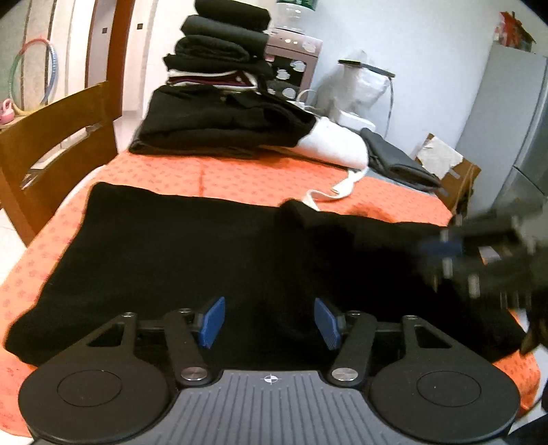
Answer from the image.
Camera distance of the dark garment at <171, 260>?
23.7 centimeters.
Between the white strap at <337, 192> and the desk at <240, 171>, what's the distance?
18.3 centimeters.
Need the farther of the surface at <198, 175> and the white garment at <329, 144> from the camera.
The white garment at <329, 144>.
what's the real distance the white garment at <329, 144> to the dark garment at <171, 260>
43.5 centimeters.
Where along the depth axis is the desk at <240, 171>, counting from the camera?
44.1 centimeters.
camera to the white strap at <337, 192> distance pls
46.5 centimeters.
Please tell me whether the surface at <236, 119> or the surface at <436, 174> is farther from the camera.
The surface at <436, 174>.
